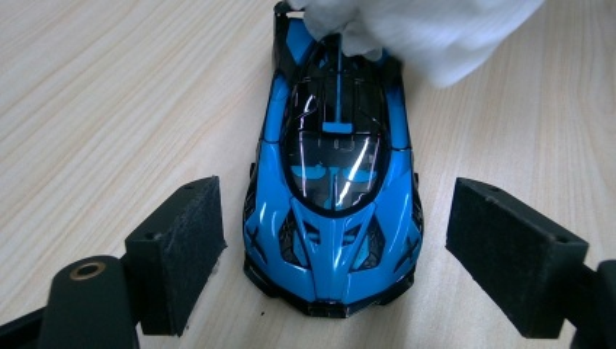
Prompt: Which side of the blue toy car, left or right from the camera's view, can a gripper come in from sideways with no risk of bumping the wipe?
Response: Left

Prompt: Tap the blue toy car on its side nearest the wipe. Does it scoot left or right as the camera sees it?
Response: Left

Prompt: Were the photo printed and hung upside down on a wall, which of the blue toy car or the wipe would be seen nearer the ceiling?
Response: The blue toy car

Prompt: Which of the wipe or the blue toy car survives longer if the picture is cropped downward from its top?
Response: The blue toy car

